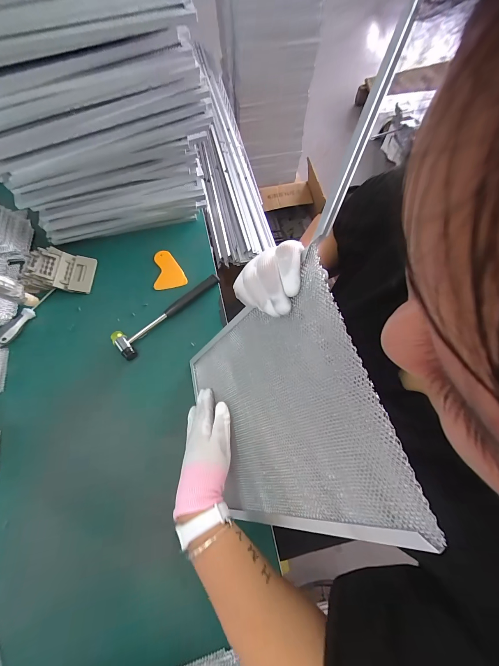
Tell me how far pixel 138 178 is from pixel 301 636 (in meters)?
0.693

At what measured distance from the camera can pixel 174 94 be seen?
408 millimetres

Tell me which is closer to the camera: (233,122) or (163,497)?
(163,497)

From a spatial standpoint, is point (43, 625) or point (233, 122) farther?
point (233, 122)

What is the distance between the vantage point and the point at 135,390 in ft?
1.683

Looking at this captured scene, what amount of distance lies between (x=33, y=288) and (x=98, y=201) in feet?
0.754

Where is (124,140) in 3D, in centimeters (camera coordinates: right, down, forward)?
(-20.2, -31.2, 43.4)

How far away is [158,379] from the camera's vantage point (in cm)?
52.9

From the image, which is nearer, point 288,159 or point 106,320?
point 106,320

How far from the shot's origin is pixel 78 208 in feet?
1.776

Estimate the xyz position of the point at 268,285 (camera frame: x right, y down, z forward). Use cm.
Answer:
(1.9, -4.8, 27.1)

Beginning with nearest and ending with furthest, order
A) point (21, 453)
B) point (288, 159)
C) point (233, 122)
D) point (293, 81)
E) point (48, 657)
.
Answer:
point (48, 657), point (21, 453), point (233, 122), point (293, 81), point (288, 159)

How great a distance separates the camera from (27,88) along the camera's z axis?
338 millimetres

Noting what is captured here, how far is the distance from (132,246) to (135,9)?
0.389 metres

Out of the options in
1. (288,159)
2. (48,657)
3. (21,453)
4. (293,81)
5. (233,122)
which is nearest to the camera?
(48,657)

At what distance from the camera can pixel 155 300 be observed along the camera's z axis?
0.566 meters

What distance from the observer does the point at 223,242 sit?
31.55 inches

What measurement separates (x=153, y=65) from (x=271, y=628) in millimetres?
667

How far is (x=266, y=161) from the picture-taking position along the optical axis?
4.820 ft

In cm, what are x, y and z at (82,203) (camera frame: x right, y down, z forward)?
(-33.5, -26.0, 53.5)

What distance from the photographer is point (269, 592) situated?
266mm

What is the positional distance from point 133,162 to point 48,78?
0.488 feet

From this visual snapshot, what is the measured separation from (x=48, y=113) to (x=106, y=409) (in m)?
0.461
